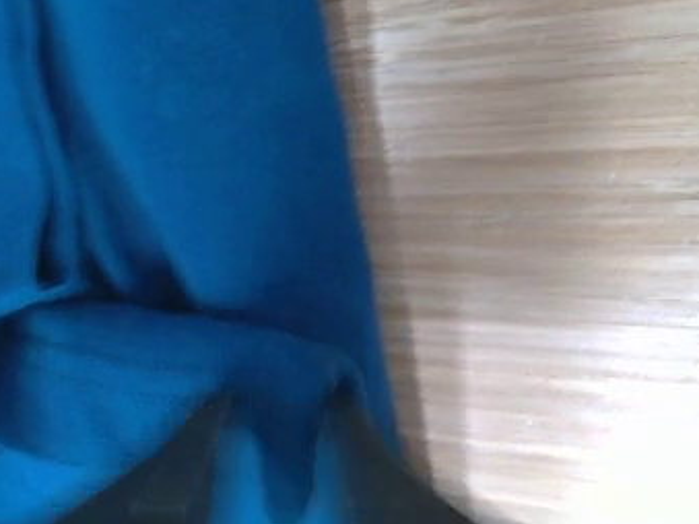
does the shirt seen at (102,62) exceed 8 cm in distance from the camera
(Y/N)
Y
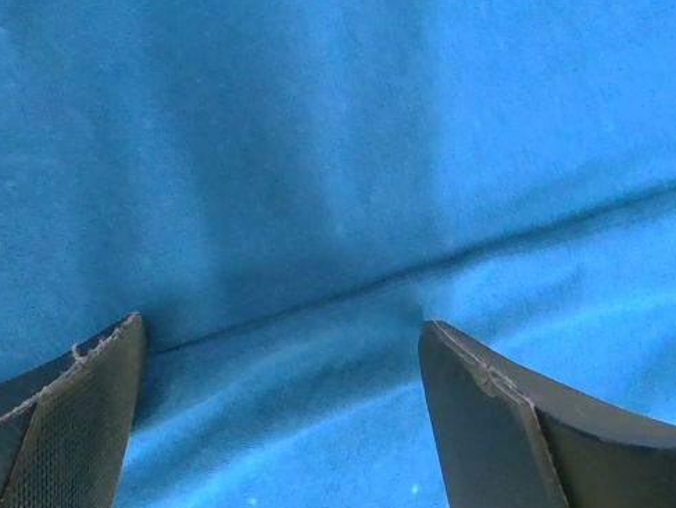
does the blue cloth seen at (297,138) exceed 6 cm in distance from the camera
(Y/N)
Y
